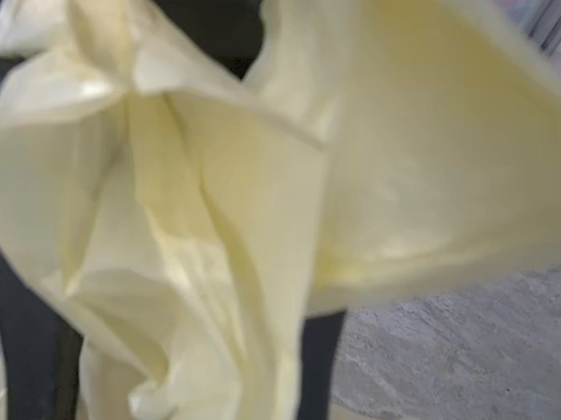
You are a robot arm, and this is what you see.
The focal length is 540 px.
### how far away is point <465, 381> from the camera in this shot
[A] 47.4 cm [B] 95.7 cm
[A] 47.4 cm

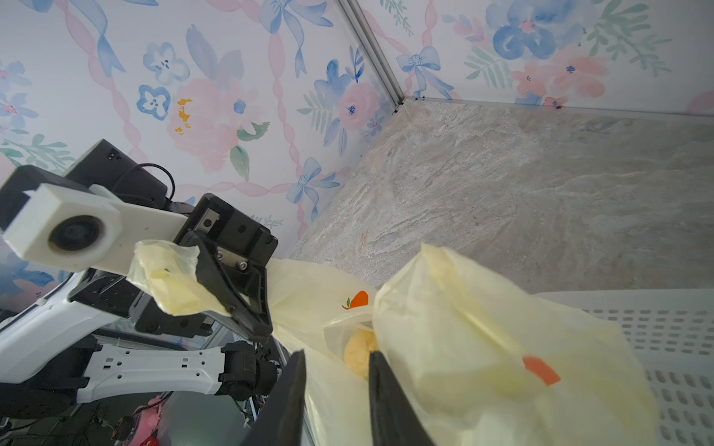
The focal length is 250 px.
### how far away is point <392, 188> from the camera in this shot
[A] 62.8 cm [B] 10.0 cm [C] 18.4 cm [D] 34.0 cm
[A] 62.8 cm

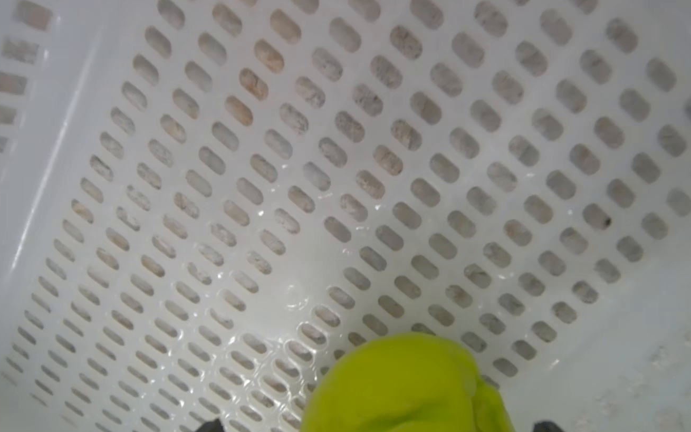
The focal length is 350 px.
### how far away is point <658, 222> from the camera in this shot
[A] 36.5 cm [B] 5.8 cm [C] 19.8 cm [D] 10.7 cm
[D] 10.7 cm

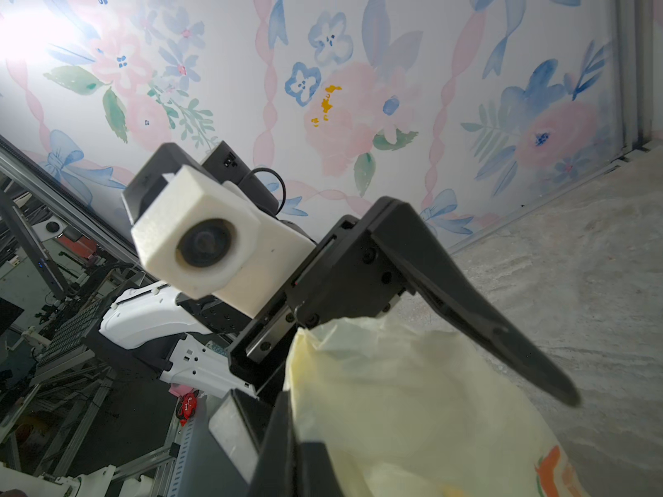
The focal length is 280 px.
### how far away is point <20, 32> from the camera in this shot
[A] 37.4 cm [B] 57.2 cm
[A] 37.4 cm

